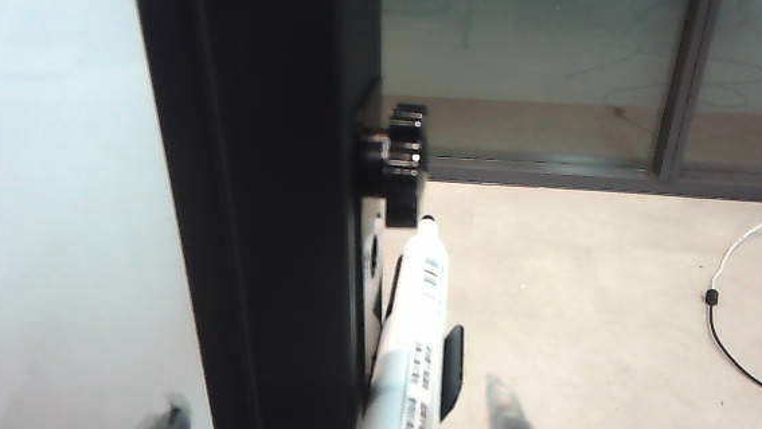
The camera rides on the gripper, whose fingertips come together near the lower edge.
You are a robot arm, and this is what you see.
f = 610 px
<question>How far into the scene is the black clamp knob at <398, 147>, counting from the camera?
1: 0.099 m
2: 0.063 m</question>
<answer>1</answer>
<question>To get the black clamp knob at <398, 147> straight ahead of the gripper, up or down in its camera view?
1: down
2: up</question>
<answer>2</answer>
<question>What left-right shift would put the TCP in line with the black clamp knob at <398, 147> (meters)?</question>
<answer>0.009 m right</answer>
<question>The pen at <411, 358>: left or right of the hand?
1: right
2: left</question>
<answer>1</answer>
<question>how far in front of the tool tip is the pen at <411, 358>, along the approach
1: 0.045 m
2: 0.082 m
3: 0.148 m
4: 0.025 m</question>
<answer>4</answer>
